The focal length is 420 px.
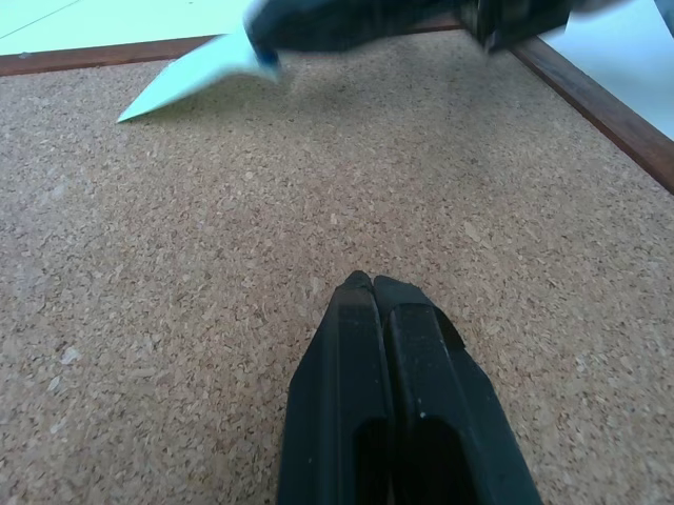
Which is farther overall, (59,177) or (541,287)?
(59,177)

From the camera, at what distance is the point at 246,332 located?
0.335 ft

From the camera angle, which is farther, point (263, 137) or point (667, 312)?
point (263, 137)

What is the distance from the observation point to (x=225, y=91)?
0.181 metres

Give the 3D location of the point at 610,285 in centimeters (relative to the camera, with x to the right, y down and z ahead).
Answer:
(7.3, 0.8, 10.9)

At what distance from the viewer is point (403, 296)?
0.085 metres

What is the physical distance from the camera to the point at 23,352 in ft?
0.327

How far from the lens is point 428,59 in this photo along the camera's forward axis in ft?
0.647

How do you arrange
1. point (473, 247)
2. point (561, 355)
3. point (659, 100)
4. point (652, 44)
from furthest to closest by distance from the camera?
point (652, 44) → point (659, 100) → point (473, 247) → point (561, 355)

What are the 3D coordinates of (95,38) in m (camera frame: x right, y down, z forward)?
(-0.146, -0.133, 0.250)

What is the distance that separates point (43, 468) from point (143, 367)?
0.084 feet

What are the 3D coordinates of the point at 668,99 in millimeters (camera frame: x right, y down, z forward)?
(145, -68, 177)

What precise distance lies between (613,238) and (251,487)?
0.382 ft

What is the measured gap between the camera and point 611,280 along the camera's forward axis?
11.0cm

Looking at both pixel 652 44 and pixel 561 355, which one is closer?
pixel 561 355

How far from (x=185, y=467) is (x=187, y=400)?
0.55 inches

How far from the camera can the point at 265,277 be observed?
0.371ft

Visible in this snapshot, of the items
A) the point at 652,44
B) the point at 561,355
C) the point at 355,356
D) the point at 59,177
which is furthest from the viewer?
the point at 652,44

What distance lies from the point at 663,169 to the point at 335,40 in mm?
116

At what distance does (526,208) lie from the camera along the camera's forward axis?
12.8 centimetres

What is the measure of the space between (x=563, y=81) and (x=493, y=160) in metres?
0.067

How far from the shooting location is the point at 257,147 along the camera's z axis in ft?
0.499
